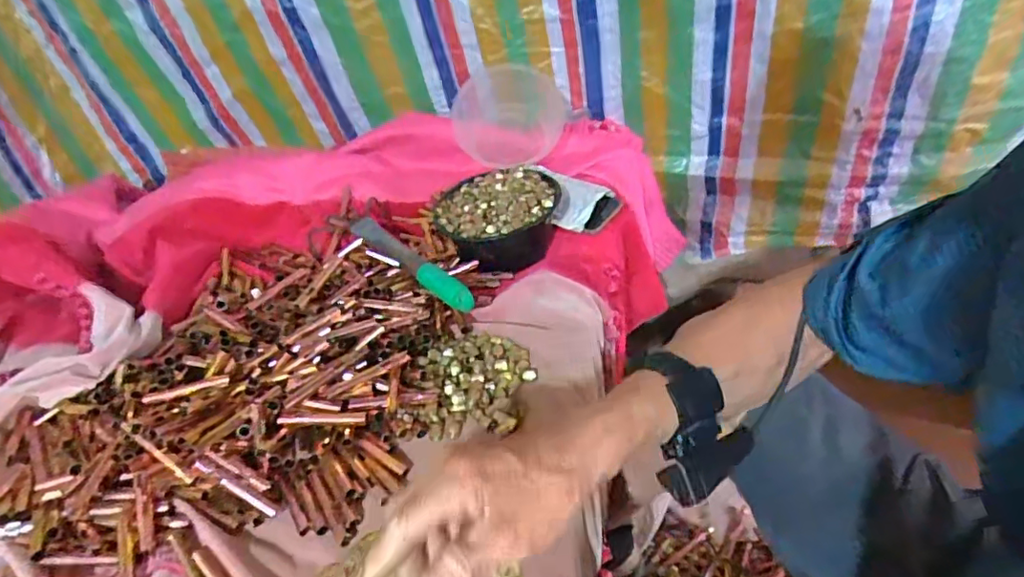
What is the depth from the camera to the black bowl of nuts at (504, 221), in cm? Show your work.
Opposite edges: (431, 209), (556, 209)
Physical size across the view ≈ 16.7 cm
Size in pixels = 556 - 431 = 125 px
Focal length ≈ 560 px
Depth = focal length × physical size / size in pixels = 560 × 16.7 / 125 = 74.8 cm
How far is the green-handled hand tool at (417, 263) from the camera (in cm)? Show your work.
Opposite edges: (352, 220), (474, 307)
Physical size across the view ≈ 18.0 cm
Size in pixels = √((474 - 352)² + (307 - 220)²) = 150 px
Depth = focal length × physical size / size in pixels = 560 × 18.0 / 150 = 67.2 cm
